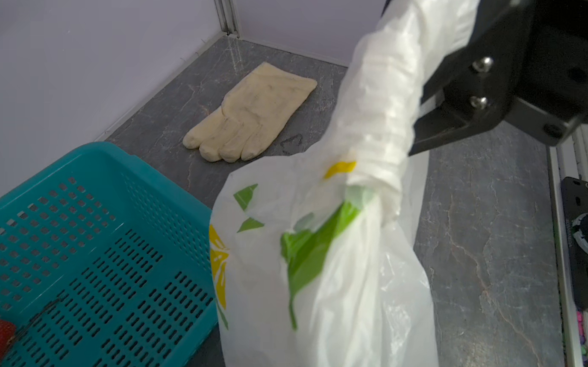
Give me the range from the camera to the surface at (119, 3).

51.1 centimetres

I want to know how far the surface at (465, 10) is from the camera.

7.5 centimetres

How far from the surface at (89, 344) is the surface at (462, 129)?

41.3 centimetres

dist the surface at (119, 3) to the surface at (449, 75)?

59.6 centimetres

